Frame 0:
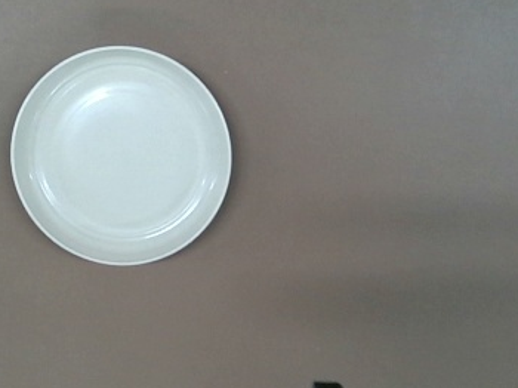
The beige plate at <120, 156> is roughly 201 millimetres across.
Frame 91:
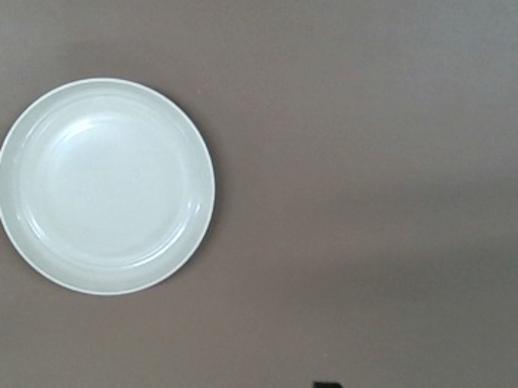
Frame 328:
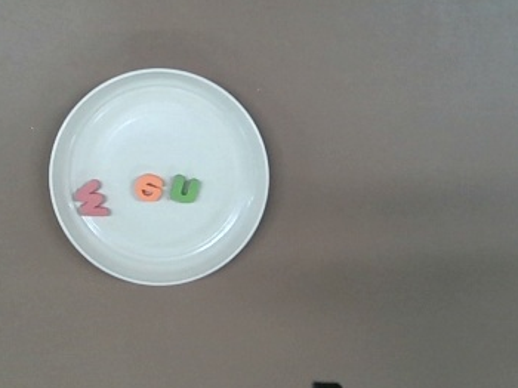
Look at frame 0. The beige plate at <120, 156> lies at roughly 536 millimetres from the camera.
